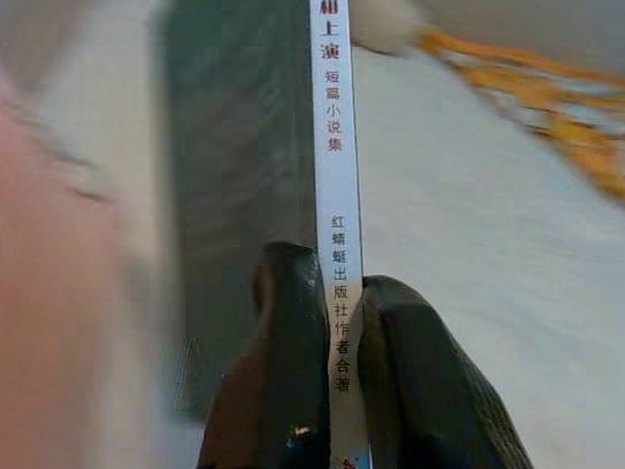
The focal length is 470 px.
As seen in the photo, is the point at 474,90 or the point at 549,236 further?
the point at 474,90

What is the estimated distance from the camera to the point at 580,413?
0.375 metres

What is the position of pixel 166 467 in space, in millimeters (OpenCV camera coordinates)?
(-84, 134, 261)

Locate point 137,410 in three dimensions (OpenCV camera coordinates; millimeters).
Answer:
(-108, 109, 280)

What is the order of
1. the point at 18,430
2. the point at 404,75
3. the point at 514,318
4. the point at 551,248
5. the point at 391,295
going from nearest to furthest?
1. the point at 391,295
2. the point at 18,430
3. the point at 514,318
4. the point at 551,248
5. the point at 404,75

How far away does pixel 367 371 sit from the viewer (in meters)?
0.079

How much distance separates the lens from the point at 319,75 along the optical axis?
9.7 cm

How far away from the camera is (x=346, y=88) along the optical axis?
9.7 cm

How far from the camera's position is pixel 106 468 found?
25.0 cm

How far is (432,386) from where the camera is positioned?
64 millimetres

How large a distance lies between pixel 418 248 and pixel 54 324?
1.274ft

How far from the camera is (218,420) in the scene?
0.205 ft

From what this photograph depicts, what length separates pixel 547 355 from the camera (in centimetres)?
41.9

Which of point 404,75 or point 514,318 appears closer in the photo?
point 514,318

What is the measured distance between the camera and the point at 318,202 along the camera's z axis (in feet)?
0.313

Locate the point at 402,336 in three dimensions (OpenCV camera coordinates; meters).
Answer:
(0.014, 0.016, 0.071)

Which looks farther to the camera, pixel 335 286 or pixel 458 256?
pixel 458 256

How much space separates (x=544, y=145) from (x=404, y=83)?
11.05 inches

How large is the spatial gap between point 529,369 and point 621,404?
0.078 meters

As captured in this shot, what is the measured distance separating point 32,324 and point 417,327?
0.154 m

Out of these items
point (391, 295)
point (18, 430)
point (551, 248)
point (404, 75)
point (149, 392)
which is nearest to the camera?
point (391, 295)

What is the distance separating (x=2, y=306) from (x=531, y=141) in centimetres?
87.4

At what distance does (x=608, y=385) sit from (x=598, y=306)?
11.5 centimetres
